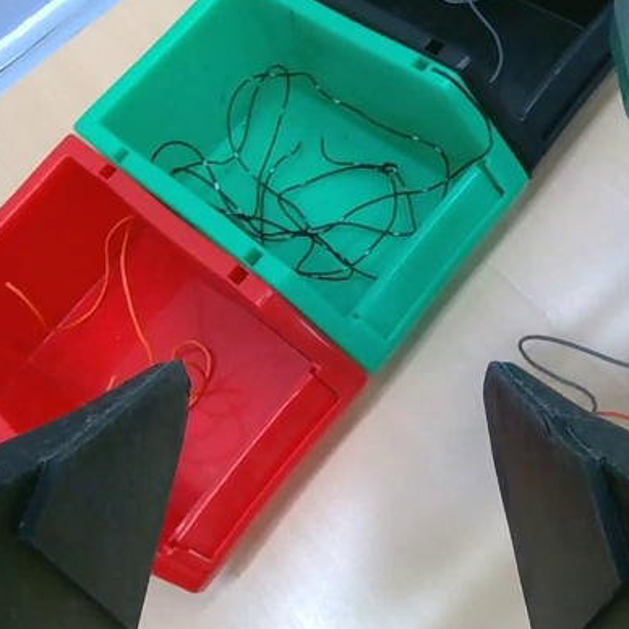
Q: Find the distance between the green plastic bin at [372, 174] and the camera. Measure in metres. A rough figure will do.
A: 0.35 m
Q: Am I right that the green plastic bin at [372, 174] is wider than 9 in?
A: no
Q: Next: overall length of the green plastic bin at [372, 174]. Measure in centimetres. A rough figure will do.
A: 18 cm
